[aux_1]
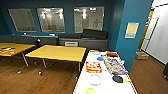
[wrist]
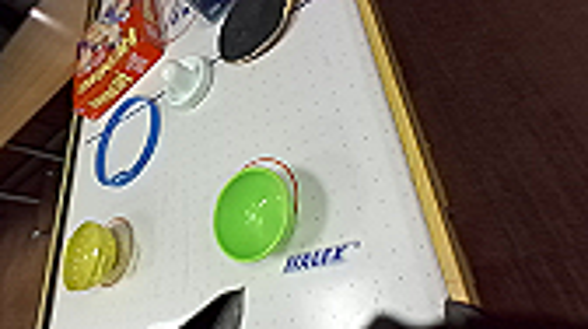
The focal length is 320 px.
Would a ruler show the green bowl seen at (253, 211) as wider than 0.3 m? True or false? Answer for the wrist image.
False
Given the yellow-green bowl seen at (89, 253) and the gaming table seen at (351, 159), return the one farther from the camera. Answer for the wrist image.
yellow-green bowl
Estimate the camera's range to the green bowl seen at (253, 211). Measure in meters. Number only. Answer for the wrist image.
0.410
